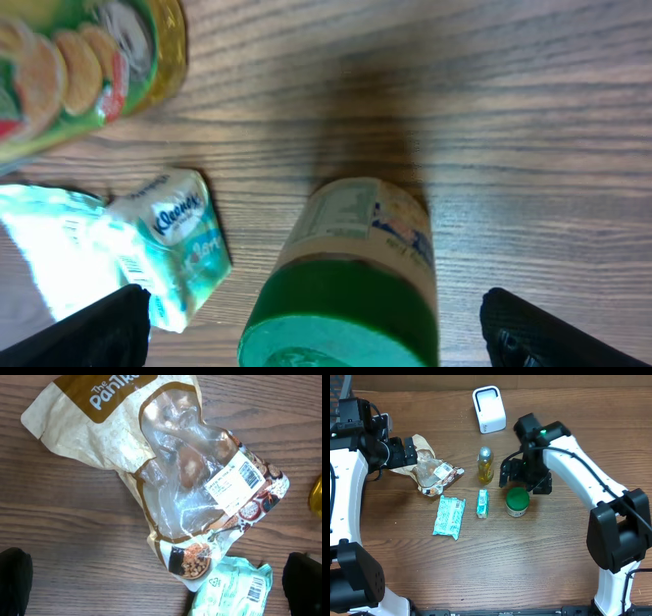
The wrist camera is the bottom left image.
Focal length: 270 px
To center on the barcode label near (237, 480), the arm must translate right.
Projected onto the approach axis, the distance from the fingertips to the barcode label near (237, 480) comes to 13.6 cm.
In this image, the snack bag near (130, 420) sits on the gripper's left.
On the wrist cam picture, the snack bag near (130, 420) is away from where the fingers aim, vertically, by 1.6 cm up.
